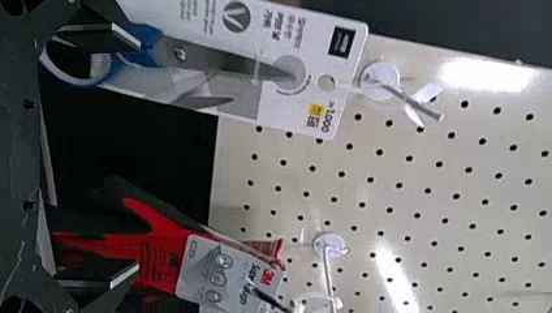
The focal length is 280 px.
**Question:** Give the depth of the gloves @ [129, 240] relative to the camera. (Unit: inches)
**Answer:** It's roughly 9.7 inches from the lens.

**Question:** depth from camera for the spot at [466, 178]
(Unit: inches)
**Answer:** It's roughly 10.8 inches from the lens.

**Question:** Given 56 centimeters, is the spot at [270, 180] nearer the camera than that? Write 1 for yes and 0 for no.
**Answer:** 1

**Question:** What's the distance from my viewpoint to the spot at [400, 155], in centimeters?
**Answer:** 27.2 centimeters from the camera.

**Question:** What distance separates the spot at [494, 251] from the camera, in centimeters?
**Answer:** I'd say 30.2 centimeters.

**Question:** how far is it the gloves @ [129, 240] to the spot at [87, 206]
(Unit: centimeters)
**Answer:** I'd say 5.0 centimeters.

